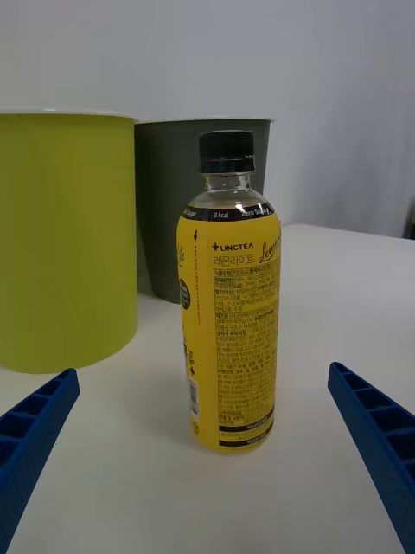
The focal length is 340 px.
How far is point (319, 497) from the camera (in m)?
0.200
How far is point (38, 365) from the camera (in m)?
0.328
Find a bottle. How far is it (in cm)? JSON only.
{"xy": [229, 248], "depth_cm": 17.7}
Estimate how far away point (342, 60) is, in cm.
80.8
